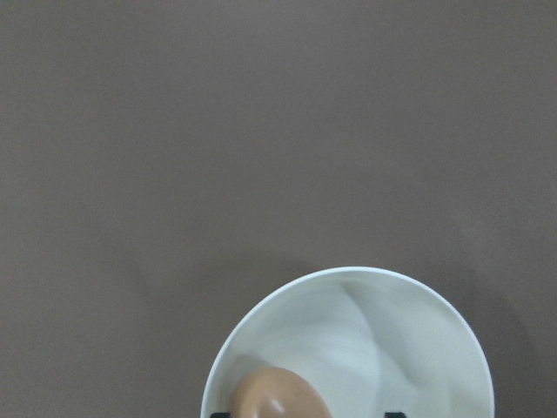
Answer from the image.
Please tell me the depth of the spot at pixel (202,113) as seen from the camera. Answer in a sentence.
Answer:
The z-distance from the camera to the spot at pixel (202,113) is 20.6 centimetres.
Do you see an egg anywhere? Yes or no?
Answer:
yes
Estimate depth: the spot at pixel (506,306). Answer in a sentence.
Answer:
The spot at pixel (506,306) lies at roughly 22.1 centimetres from the camera.
